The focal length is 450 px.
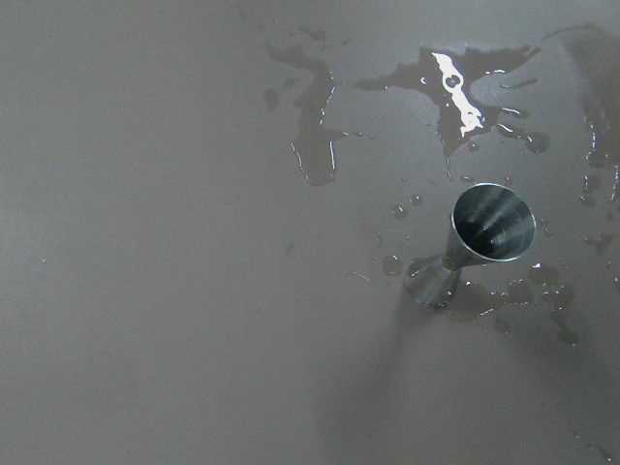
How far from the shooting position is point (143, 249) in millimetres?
349

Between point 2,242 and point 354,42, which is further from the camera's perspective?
point 354,42

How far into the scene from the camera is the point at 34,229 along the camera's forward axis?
1.145 feet

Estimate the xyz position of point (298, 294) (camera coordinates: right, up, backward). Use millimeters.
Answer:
(-9, -46, -344)

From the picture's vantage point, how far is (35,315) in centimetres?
32.5

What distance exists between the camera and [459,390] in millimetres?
326

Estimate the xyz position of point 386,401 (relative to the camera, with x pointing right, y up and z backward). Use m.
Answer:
(0.054, -0.118, -0.320)

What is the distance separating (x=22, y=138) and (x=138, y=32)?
145 millimetres

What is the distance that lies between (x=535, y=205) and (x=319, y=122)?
7.93 inches

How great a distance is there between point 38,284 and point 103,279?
0.047 meters

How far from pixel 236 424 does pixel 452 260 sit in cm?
18.2

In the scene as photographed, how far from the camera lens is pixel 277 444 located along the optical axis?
305 mm

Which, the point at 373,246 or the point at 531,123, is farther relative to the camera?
the point at 531,123

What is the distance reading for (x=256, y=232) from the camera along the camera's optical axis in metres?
0.361

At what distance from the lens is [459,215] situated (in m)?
0.272

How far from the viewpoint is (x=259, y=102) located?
1.338 feet

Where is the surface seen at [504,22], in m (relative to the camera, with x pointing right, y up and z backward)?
(0.200, 0.220, -0.465)

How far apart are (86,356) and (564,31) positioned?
53.8 cm

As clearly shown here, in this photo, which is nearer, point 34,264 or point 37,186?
point 34,264

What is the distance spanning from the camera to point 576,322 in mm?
352

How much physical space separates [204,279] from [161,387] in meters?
0.081

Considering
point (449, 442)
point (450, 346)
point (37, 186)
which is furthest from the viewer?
point (37, 186)

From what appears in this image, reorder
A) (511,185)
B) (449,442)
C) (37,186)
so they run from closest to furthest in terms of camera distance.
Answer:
(449,442) → (37,186) → (511,185)
